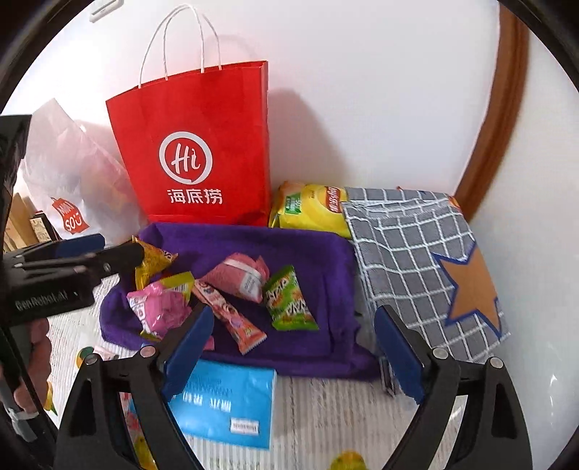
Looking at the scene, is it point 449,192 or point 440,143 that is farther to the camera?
point 449,192

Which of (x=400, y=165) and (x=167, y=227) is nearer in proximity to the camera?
(x=167, y=227)

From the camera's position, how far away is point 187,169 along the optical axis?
27.5 cm

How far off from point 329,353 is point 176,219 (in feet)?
1.047

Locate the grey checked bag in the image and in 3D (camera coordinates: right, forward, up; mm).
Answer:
[416,253], at (206, 334, -13)

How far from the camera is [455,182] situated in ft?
1.422

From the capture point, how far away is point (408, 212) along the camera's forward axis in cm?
36.5

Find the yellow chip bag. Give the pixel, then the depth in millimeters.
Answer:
(311,210), 368 millimeters

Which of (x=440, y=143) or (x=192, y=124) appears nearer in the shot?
(x=192, y=124)

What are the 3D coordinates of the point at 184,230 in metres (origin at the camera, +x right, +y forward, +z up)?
(-0.185, 0.346, 0.025)

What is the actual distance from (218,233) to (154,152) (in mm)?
167

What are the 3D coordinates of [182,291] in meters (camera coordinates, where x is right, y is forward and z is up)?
(-0.134, 0.241, -0.056)

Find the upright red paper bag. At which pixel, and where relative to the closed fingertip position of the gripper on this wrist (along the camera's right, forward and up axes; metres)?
(203, 145), offset (-0.117, 0.118, 0.166)

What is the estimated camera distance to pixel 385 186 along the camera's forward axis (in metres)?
0.448

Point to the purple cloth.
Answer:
(308, 253)

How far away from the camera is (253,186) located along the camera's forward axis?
0.298 m

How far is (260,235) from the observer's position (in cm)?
34.9

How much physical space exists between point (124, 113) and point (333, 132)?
0.345m

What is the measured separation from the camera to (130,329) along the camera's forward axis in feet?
0.764

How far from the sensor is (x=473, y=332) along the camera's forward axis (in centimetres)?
24.1

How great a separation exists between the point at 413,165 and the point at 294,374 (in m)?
0.450
